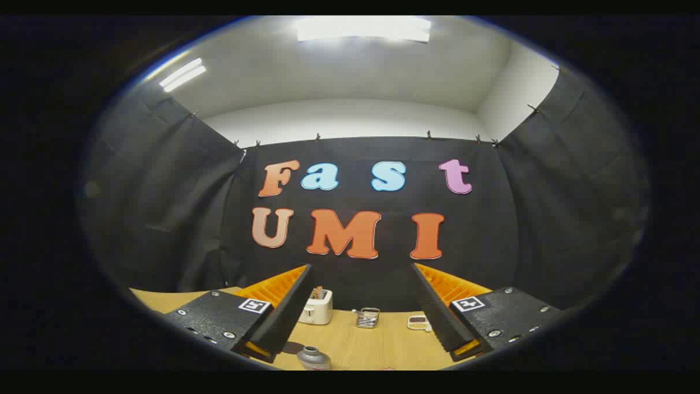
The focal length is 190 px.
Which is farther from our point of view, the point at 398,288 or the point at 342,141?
the point at 342,141

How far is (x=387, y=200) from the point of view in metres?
1.00

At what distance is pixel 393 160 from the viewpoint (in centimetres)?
108.0

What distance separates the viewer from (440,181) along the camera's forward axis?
0.99m

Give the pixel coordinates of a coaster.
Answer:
[293, 348]

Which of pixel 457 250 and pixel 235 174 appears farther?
pixel 235 174

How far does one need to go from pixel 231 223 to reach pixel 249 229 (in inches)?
5.37

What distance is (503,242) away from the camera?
80.7cm

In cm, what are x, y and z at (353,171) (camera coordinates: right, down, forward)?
(2.0, -17.1, 109.8)

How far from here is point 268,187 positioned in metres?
1.17

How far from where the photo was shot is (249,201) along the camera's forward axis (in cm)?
120.7

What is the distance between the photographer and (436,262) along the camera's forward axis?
854mm

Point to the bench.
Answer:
[380,350]

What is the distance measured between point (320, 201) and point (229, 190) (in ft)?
2.23

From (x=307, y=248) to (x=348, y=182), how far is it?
48.2 centimetres

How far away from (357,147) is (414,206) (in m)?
0.55

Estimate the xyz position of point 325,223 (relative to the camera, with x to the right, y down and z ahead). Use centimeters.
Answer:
(-13.3, 16.6, 101.7)

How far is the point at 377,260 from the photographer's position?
0.91 meters
